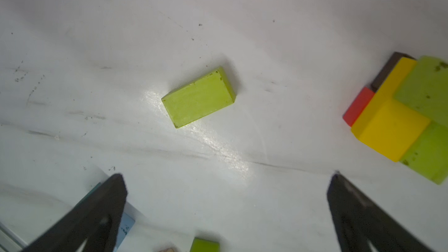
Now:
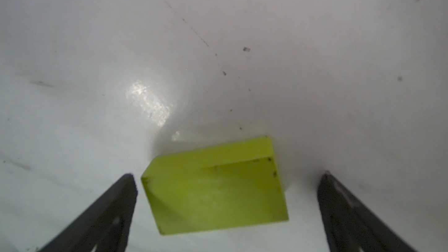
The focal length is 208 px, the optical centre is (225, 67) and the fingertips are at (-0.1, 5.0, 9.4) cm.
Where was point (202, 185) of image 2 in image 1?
[190, 94]
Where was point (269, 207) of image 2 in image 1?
[223, 97]
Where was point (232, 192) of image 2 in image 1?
[204, 94]
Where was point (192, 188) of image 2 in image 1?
[186, 97]
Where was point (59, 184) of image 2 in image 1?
[121, 123]
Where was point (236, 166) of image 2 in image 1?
[202, 79]
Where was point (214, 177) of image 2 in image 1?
[195, 89]
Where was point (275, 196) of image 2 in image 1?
[224, 90]
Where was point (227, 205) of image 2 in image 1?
[203, 102]
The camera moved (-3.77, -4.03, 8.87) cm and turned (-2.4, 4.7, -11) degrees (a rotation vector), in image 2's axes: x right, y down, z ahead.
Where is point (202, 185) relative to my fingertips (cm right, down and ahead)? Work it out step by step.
Same point in image 1: (190, 94)
Lens distortion: small
Without the rotation = (190, 94) rotated by (2.4, -4.7, 11) degrees = (169, 77)
Shift in y = 77 − 185 = -108 px
Pixels from centre = 77 − 67 = 10 px
Depth = (focal length × move down − pixels from centre × move ahead) ÷ shift = (208 × (-4.03) − 10 × 8.87) ÷ (-108) = (-838.24 − 88.7) ÷ (-108) = -926.94 ÷ (-108) = 8.6 cm
Right of the camera ≈ -0.9 cm
Down from the camera ≈ 4.6 cm
From the fingertips = (right, down, depth) − fingertips = (-0.9, 4.6, 8.6) − (-0.1, 5.0, 9.4) = (-0.8, -0.4, -0.8) cm
Is that point where the fingertips would close? yes
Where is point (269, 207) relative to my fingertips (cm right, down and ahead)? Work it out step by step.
Same point in image 1: (223, 97)
Lens distortion: small
Without the rotation = (223, 97) rotated by (2.4, -4.7, 11) degrees = (201, 86)
Shift in y = 86 − 207 = -121 px
Pixels from centre = 86 − 67 = 19 px
Depth = (focal length × move down − pixels from centre × move ahead) ÷ shift = (208 × (-4.03) − 19 × 8.87) ÷ (-121) = (-838.24 − 168.53) ÷ (-121) = -1006.77 ÷ (-121) = 8.3 cm
Right of the camera ≈ 1.8 cm
Down from the camera ≈ 5.3 cm
From the fingertips = (right, down, depth) − fingertips = (1.8, 5.3, 8.3) − (-0.1, 5.0, 9.4) = (1.9, 0.3, -1.1) cm
Is that point where the fingertips would close? yes
